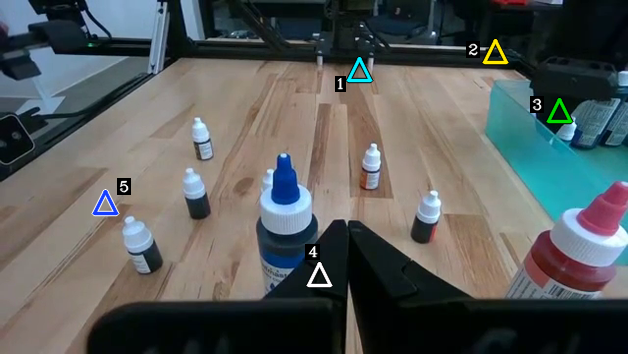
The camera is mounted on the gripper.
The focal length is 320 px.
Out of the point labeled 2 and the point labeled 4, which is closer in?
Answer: the point labeled 4
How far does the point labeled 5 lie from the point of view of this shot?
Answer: 30.9cm
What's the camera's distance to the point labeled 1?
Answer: 66.2cm
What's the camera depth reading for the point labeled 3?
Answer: 32.1cm
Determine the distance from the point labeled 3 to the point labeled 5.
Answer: 46.2cm
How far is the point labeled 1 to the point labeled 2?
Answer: 32.8cm
